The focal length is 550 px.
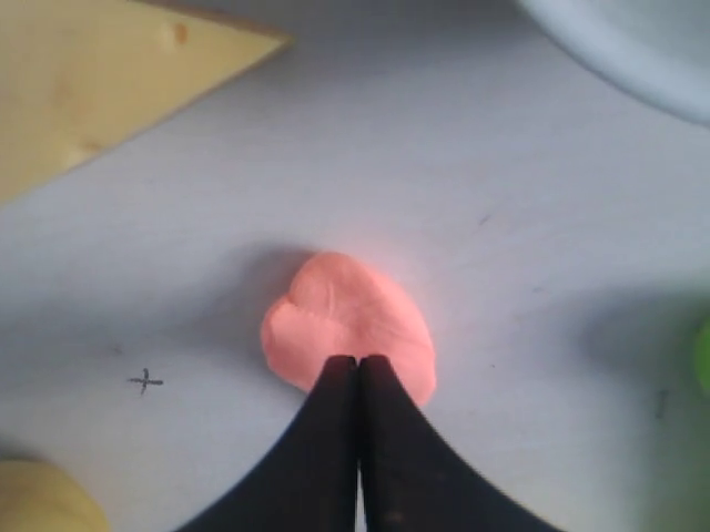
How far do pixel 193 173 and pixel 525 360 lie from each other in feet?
0.350

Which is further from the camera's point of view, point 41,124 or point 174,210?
point 174,210

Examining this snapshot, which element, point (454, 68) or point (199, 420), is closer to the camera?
point (454, 68)

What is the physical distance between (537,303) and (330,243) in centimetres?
6.0

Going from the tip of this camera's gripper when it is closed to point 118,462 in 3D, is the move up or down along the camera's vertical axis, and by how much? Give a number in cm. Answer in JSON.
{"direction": "down", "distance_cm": 3.6}

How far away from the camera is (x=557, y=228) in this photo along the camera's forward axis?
0.145m

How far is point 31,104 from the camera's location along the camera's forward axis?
0.340 feet

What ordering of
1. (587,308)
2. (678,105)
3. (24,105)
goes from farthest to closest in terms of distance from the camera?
(587,308), (24,105), (678,105)

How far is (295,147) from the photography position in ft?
0.456

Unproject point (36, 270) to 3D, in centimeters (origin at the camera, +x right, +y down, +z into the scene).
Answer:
(-8.8, 0.7, 15.3)

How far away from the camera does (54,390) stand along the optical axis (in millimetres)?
168

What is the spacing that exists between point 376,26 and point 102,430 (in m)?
0.145

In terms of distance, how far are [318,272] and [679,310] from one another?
10.0 centimetres

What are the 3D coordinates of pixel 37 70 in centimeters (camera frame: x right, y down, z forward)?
(-5.8, -3.2, 10.1)

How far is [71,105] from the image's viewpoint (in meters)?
0.104

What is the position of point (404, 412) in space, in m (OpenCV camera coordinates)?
(0.009, 0.028, 0.092)

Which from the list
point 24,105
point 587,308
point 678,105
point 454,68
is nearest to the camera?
point 678,105

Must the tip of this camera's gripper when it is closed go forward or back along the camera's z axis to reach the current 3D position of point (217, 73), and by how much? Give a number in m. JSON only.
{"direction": "back", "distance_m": 0.017}

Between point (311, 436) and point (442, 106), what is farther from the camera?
point (442, 106)

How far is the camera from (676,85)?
0.267 feet

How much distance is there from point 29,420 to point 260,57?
5.54 inches

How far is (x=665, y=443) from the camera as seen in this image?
0.169m

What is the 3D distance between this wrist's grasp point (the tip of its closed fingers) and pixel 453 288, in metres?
0.047

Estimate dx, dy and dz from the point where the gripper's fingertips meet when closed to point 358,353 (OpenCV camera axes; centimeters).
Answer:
(0.0, -0.6, 1.8)

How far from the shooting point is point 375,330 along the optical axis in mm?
136

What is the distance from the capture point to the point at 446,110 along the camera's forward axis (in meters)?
0.135

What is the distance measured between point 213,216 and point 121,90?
1.90 inches
